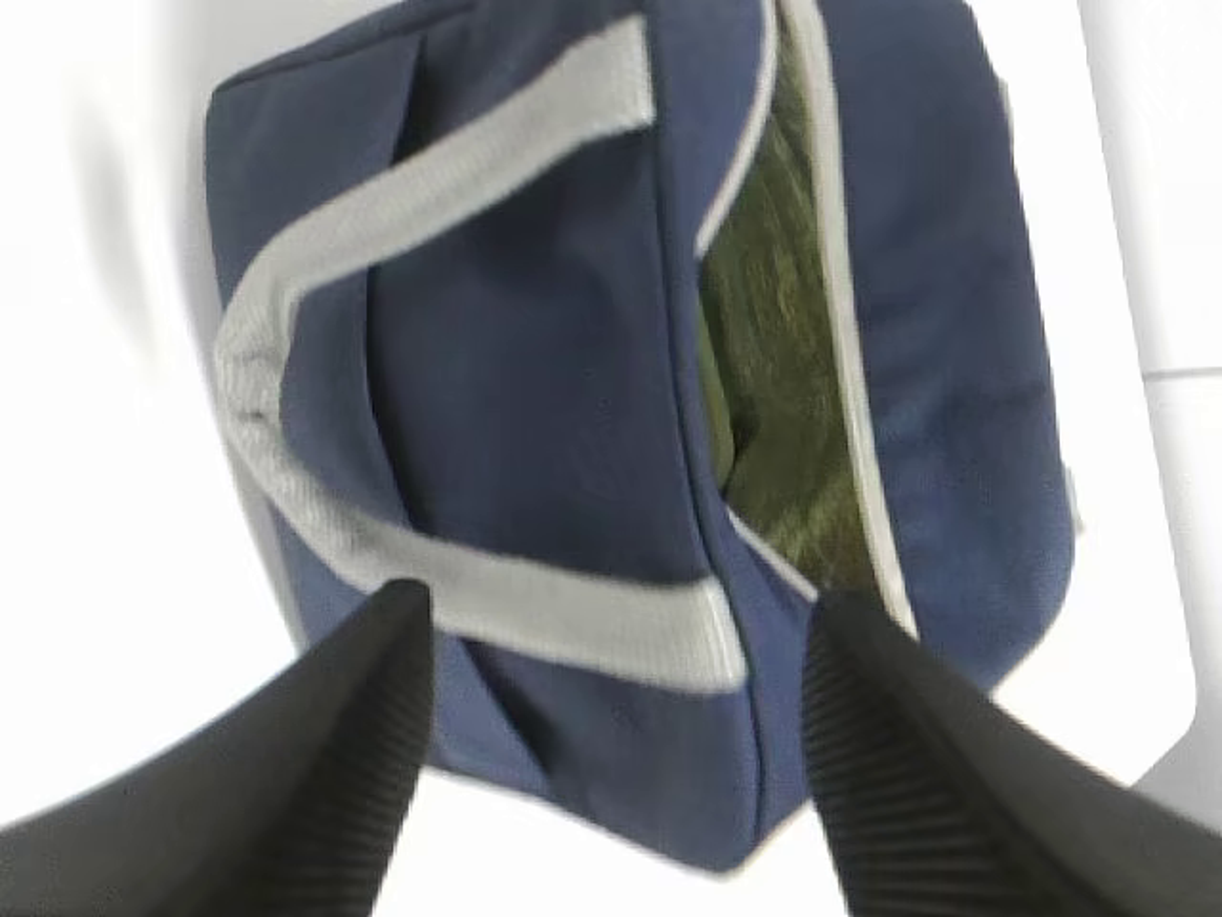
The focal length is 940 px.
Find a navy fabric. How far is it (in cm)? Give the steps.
Pixel: (944, 277)
Edge pixels: (866, 349), (1042, 323)
Apparent span = √((1042 - 866)² + (349 - 323)²) = 178 px
True span ≈ 4.8 cm
Distance from the camera = focal length × true span / apparent span = 940 × 4.8 / 178 = 25.3 cm
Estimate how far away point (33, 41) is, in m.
0.31
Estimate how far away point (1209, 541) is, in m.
0.68
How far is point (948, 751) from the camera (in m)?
0.08
